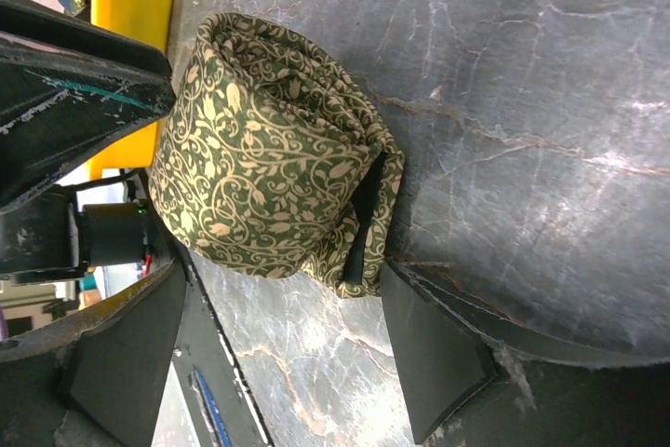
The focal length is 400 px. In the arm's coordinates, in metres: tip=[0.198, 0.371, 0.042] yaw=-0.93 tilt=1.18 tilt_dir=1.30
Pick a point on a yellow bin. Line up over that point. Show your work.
Yellow bin: at (136, 19)
Going straight down, the gripper lands at: (282, 270)
Offset right in the picture: about -0.224 m
Offset up in the picture: about 0.171 m
Picture right, in the arm's axes = (cos(yaw), sin(yaw)) = (cos(-0.93), sin(-0.93)) = (0.598, -0.802)
Picture up, in the arm's axes = (-sin(yaw), cos(yaw)) = (0.802, 0.598)
Move = offset right * picture right + offset up * picture up = -0.224 * (0.598, -0.802) + 0.171 * (0.802, 0.598) = (0.003, 0.282) m
New position = tip + move = (0.198, 0.371) + (0.003, 0.282) = (0.201, 0.653) m
Distance to move = sqrt(0.003^2 + 0.282^2) = 0.282 m
Lined up already (within 0.02 m)? 0.282 >= 0.02, so no
